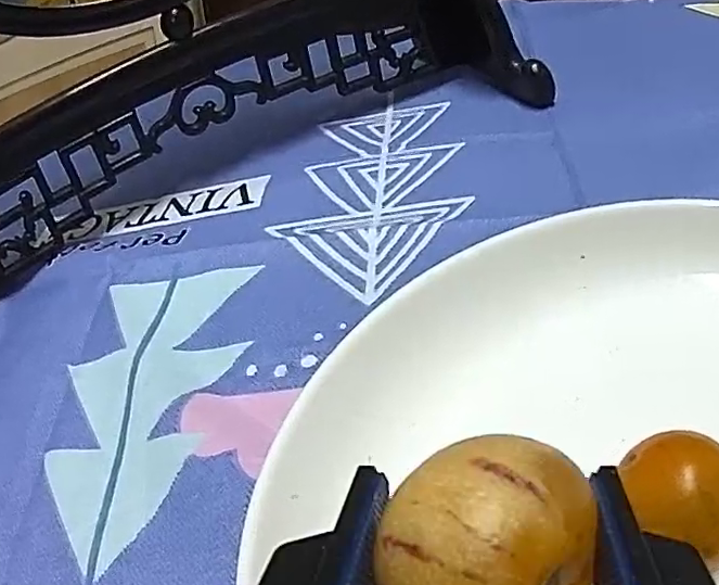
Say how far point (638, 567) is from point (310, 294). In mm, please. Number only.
224

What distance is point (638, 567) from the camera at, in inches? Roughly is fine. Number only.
3

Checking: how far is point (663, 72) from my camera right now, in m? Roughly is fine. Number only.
0.39

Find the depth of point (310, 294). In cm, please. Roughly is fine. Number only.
29

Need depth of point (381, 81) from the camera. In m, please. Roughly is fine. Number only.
0.42

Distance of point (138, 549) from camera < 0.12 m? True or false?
False

